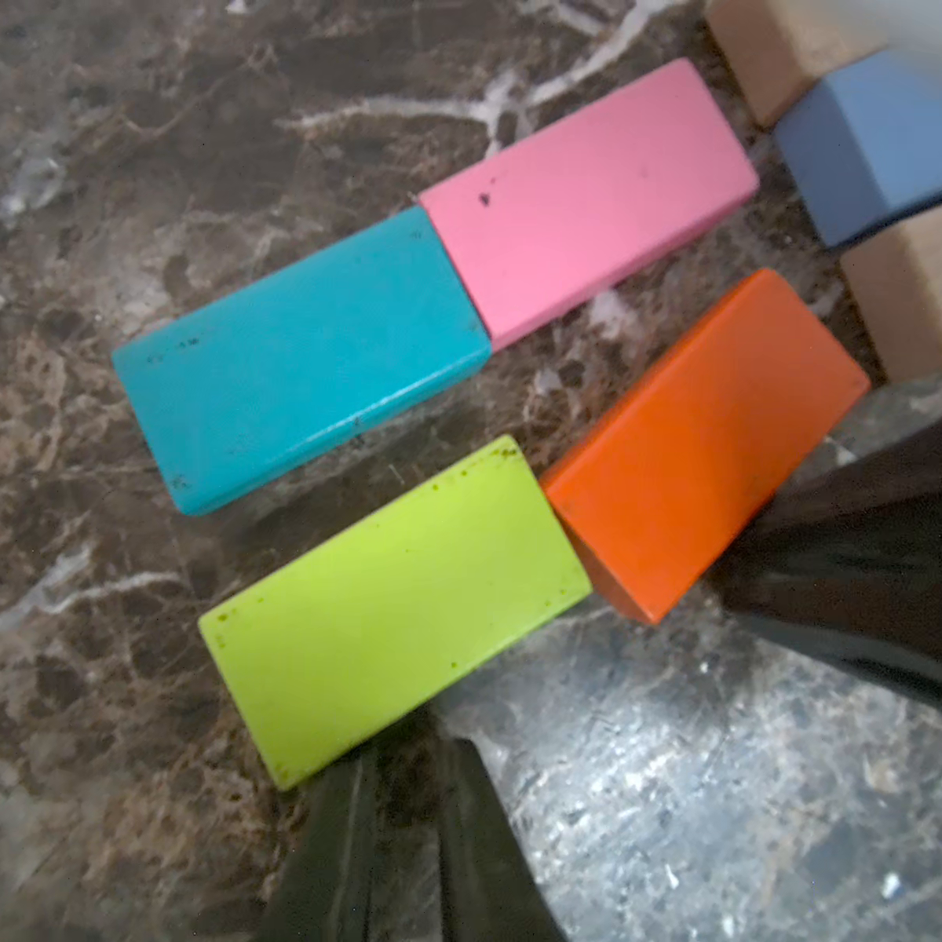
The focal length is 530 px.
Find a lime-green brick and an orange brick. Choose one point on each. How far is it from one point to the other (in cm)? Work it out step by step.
Lime-green brick: at (392, 604), depth ~ 8.9 cm
Orange brick: at (702, 440), depth ~ 9.5 cm
Difference across the image ~ 6.2 cm
Depth difference = 9.5 - 8.9 = 0.6 cm
Straight-line distance = sqrt(difference across the image**2 + depth difference**2) = sqrt(6.2**2 + 0.6**2) = 6.2 cm
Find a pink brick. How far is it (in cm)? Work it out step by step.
Location: (586, 199)
Edges: (457, 273), (728, 124)
Span in the image = sqrt((728 - 457)**2 + (273 - 124)**2) = 309 px
Real span ~ 6.1 cm
Distance from the camera = focal length * real span / span in the image = 530 * 6.1 / 309 = 10.5 cm
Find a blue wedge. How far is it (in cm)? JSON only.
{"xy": [904, 147], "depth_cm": 10.3}
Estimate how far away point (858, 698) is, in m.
0.107
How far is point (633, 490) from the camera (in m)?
0.093
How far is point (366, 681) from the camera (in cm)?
8.8
